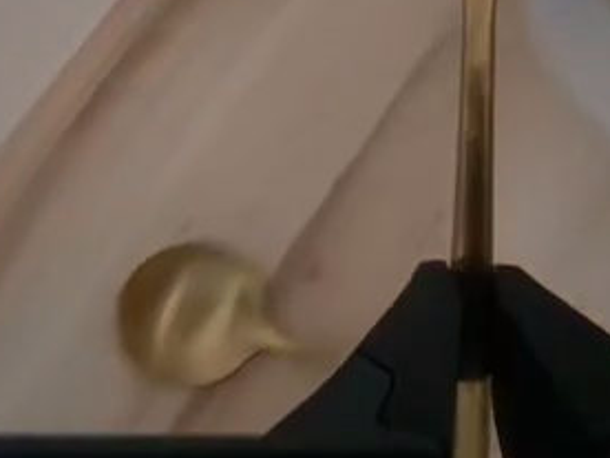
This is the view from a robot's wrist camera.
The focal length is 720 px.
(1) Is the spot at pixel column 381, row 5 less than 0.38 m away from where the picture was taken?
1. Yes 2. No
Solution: 1
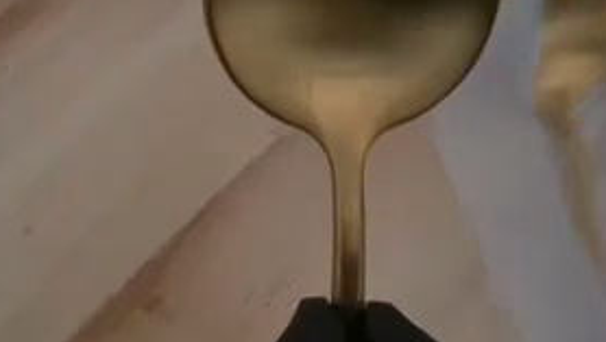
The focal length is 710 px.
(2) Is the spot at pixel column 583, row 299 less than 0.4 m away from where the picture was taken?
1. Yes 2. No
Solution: 1
